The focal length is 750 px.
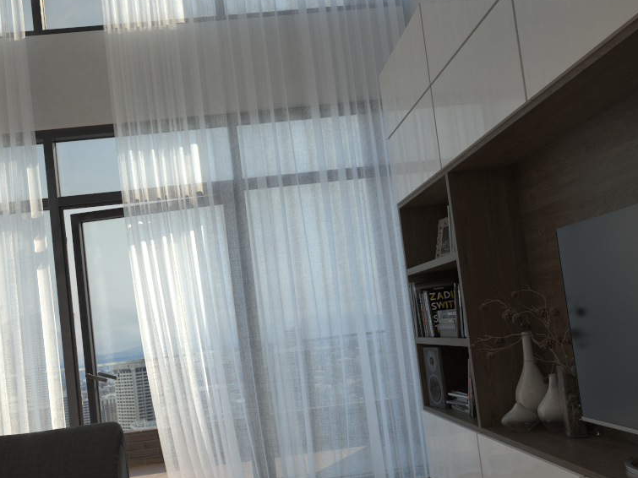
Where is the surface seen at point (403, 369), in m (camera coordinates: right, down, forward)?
(0.52, 0.80, 4.60)

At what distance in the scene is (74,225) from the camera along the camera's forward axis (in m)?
4.95

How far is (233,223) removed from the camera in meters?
4.61

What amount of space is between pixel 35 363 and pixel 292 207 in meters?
1.82

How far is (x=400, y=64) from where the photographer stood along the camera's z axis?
395 centimetres

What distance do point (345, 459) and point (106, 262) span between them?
6.65 feet

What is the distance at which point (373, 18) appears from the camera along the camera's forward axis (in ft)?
16.4

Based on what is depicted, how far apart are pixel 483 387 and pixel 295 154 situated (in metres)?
2.13

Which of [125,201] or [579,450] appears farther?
[125,201]

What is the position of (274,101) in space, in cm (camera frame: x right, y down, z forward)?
(-29, -88, 487)

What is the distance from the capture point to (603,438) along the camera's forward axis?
2.74 meters

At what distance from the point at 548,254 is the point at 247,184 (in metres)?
2.07

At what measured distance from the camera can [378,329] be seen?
188 inches

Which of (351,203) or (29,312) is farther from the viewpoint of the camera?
(351,203)

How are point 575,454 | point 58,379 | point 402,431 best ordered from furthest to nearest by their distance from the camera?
point 402,431 > point 58,379 > point 575,454

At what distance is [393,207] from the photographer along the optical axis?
4.74m

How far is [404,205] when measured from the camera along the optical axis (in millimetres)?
4289

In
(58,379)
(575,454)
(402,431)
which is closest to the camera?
(575,454)

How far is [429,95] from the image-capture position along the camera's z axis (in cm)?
349

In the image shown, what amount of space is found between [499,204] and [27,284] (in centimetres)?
278

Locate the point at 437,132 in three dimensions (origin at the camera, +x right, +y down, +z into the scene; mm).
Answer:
(534, -482, 3433)

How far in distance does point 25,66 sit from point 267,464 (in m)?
2.88

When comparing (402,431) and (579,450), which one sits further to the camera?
(402,431)
